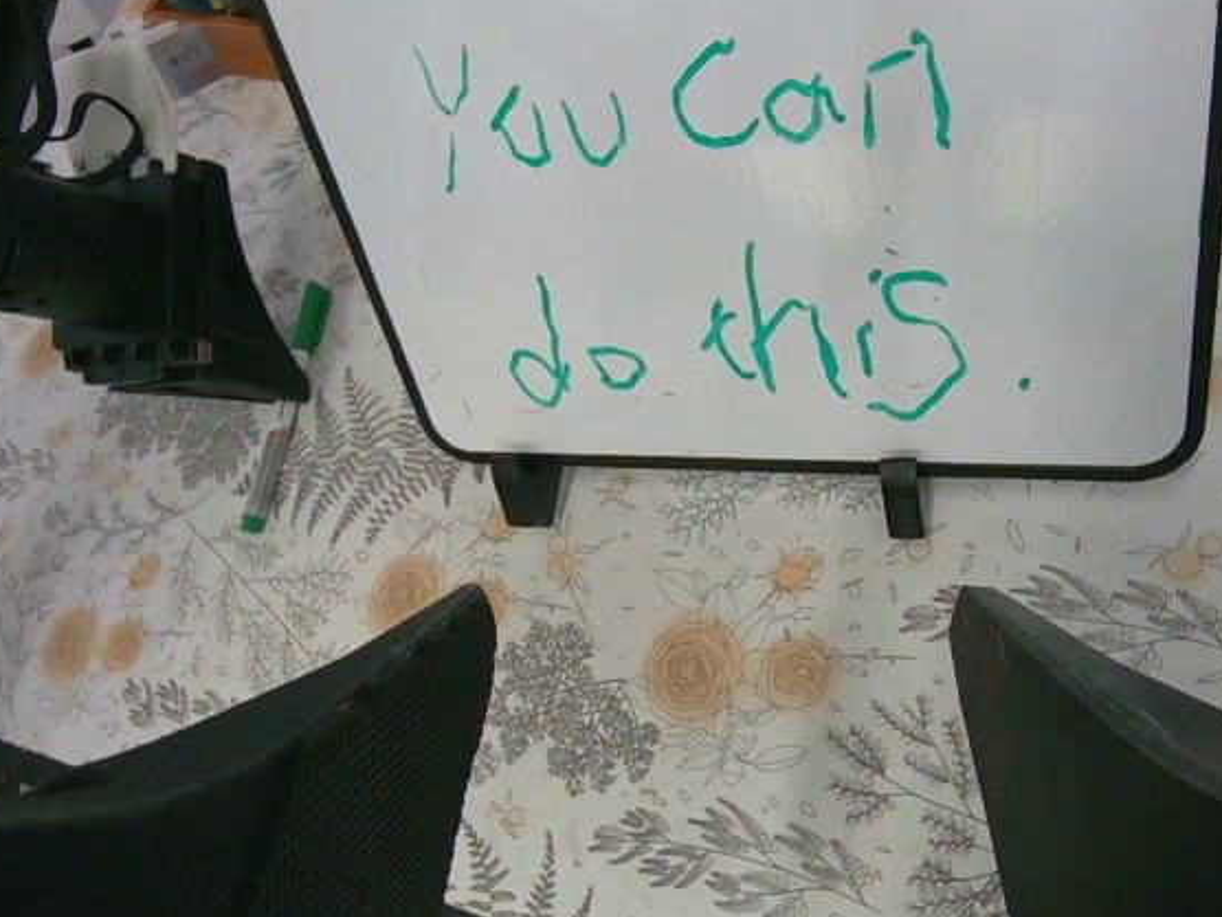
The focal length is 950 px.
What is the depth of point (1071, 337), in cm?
28.8
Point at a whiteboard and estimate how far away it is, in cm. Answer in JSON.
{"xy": [779, 207], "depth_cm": 29.6}
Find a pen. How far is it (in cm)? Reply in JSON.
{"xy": [313, 319], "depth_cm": 50.7}
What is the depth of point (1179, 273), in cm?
26.8
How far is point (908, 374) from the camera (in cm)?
31.4
